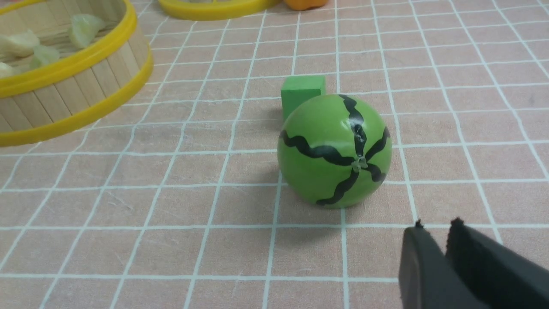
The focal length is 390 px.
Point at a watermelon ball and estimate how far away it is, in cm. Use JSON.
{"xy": [334, 148], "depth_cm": 23.2}
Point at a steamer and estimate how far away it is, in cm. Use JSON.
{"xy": [72, 94], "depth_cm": 37.5}
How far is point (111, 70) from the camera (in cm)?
39.5
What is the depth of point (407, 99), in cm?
36.8
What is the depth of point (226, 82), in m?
0.427
